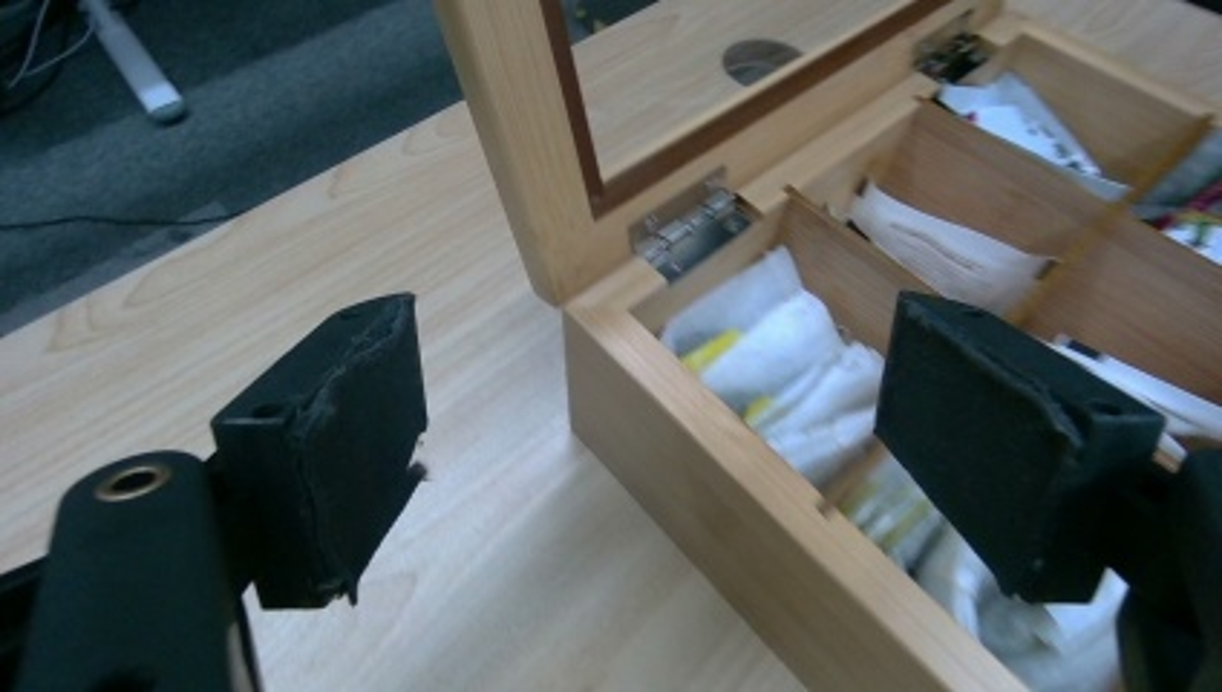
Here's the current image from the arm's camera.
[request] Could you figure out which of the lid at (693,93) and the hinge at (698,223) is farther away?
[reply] The lid
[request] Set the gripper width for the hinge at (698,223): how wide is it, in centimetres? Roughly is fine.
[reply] 2 cm
